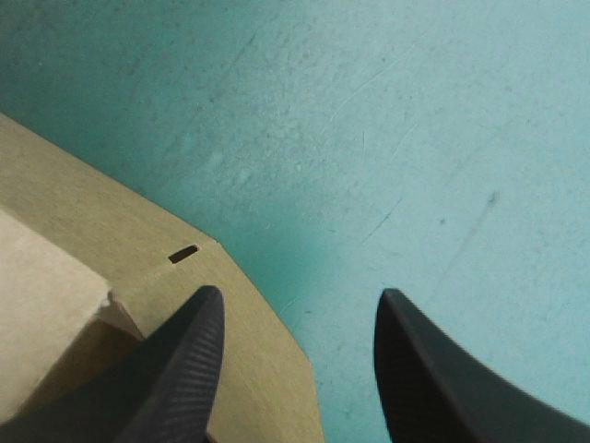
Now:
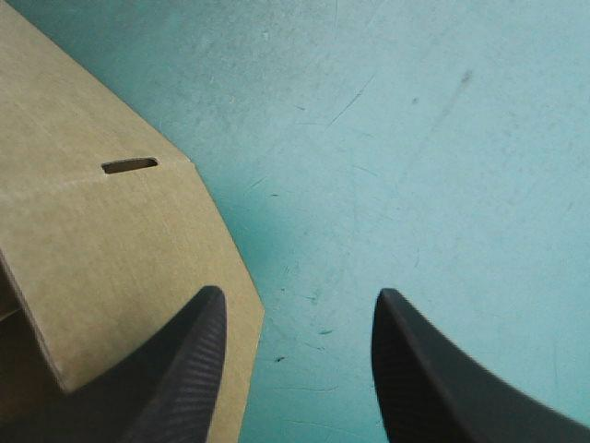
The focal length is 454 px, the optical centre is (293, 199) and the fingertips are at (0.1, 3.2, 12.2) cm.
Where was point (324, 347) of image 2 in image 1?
out of view
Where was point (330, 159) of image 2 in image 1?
[361, 277]
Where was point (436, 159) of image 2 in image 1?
[466, 276]
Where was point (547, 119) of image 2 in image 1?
[577, 236]
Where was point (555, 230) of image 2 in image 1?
out of view
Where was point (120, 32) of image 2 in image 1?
[168, 170]
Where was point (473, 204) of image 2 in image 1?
[505, 320]
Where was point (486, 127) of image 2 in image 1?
[515, 245]
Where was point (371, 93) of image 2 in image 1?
[399, 215]
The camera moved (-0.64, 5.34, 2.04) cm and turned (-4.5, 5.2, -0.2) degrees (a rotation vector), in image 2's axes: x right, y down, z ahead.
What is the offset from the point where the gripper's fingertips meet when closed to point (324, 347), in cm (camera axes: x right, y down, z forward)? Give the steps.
In image 1: out of view, so can't triangulate
Depth ~ 28.8 cm
Right of the camera = (x - centre x) * depth / focal length = (324 - 293) * 28.8 / 454 = 2.0 cm
Down from the camera = (y - centre y) * depth / focal length = (347 - 199) * 28.8 / 454 = 9.4 cm
Offset = (right, down, depth) - fingertips = (2.0, 9.4, 28.8) - (0.1, 3.2, 12.2) = (1.9, 6.2, 16.6) cm
Between the fingers? no
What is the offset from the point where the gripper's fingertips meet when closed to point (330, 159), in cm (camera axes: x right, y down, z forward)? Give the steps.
In image 1: (361, 277)
Lens distortion: small
Without the rotation = (361, 277) rotated by (4.5, -5.2, 0.2) degrees = (319, 240)
Disparity in y = 240 - 159 = 81 px
Pixels from centre = 240 - 199 = 41 px
Depth = (focal length * move down - pixels from centre * move ahead) / disparity = (454 * 5.34 - 41 * 2.04) / 81 = (2424.36 - 83.64) / 81 = 2340.72 / 81 = 28.9 cm
Right of the camera = (x - centre x) * depth / focal length = (330 - 293) * 28.9 / 454 = 2.4 cm
Down from the camera = (y - centre y) * depth / focal length = (159 - 199) * 28.9 / 454 = -2.5 cm
Offset = (right, down, depth) - fingertips = (2.4, -2.5, 28.9) - (0.1, 3.2, 12.2) = (2.3, -5.7, 16.7) cm
Between the fingers? no
